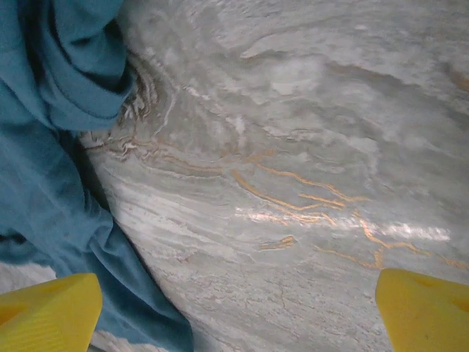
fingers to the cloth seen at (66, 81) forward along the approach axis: 83 millimeters
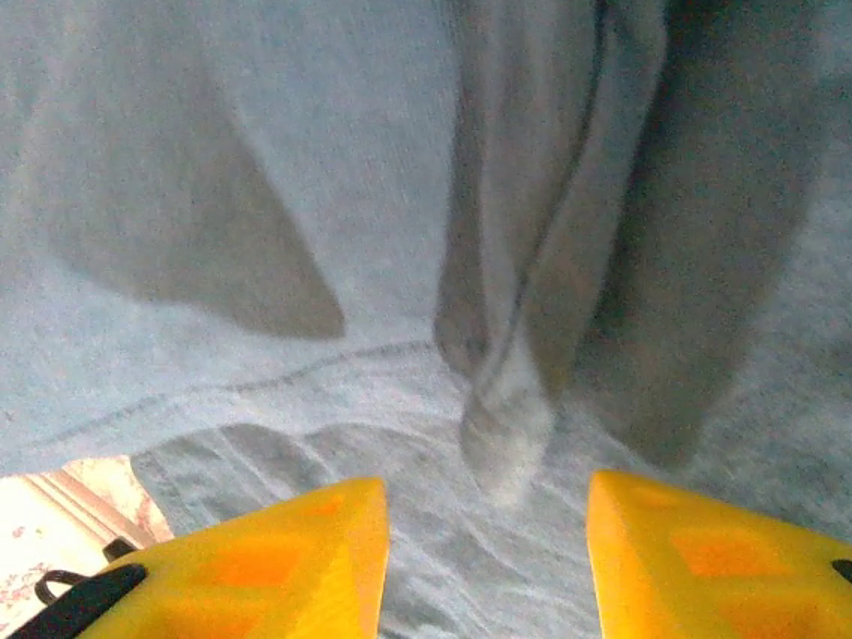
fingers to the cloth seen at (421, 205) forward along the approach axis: 21 millimeters
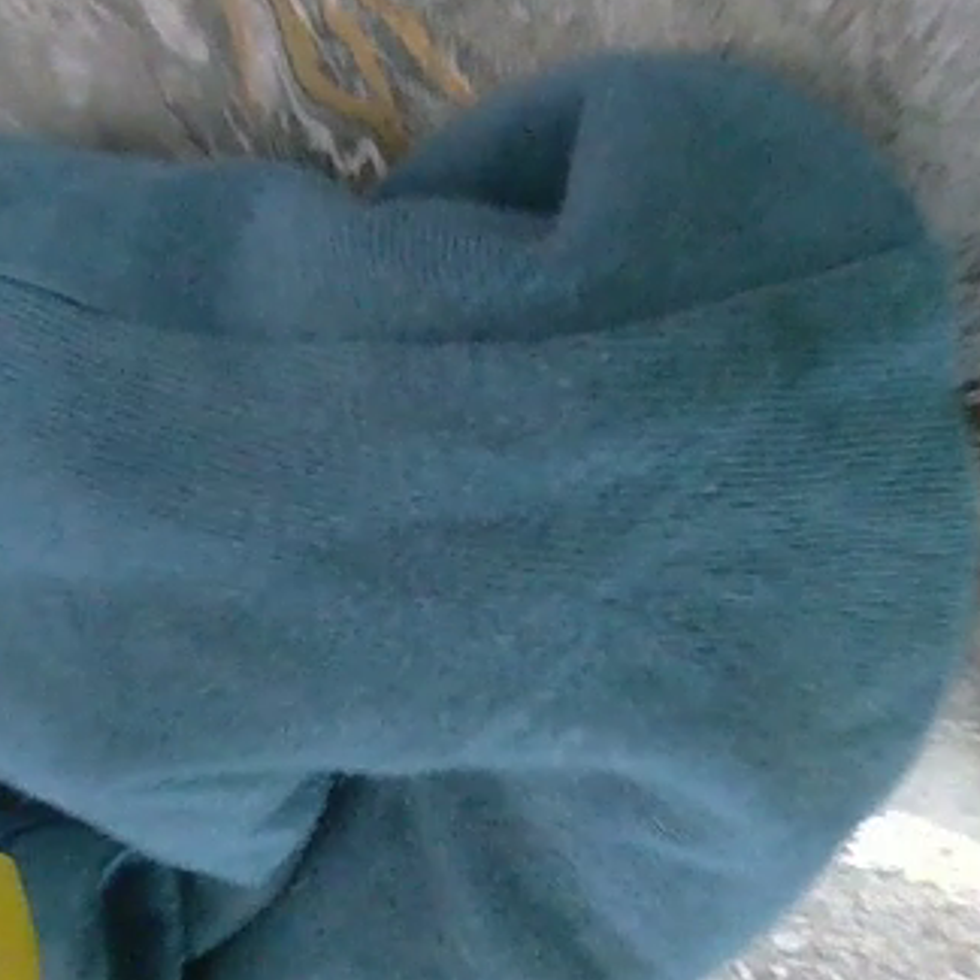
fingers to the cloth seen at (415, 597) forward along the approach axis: 6 millimeters
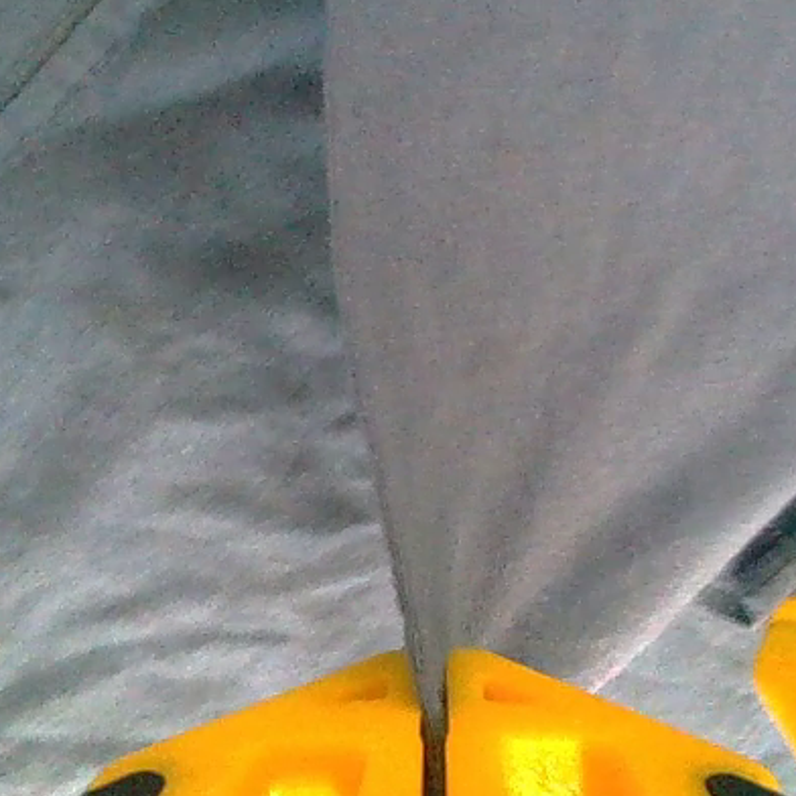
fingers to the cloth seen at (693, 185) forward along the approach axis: 93 millimeters
